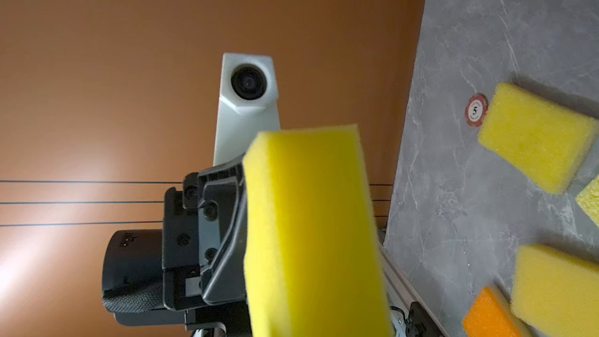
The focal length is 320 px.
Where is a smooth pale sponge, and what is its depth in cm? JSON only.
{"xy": [539, 135], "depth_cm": 30.9}
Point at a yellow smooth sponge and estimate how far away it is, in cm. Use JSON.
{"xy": [589, 306], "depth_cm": 25.7}
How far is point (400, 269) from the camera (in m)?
0.604
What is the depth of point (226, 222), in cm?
16.3
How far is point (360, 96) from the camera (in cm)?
62.2
